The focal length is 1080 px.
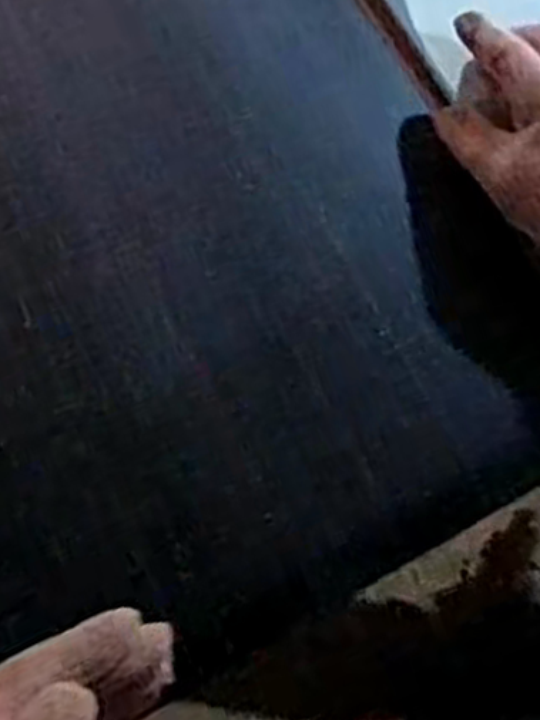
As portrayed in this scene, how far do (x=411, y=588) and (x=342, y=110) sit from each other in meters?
0.951

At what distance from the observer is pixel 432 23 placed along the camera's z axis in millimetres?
632

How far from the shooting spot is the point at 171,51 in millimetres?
660

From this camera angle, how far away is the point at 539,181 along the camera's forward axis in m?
0.556

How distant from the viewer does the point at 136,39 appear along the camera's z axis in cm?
66.6

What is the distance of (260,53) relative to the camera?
64.9cm

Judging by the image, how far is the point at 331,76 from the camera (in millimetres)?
637

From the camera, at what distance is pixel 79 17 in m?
0.674

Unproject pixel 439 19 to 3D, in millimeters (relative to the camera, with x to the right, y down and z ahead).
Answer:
(103, -207, 633)

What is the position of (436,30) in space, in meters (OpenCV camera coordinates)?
(0.101, -0.199, 0.630)

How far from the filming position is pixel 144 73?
65.6cm

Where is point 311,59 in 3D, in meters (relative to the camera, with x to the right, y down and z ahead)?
(0.025, -0.184, 0.643)

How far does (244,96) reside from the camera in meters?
0.641
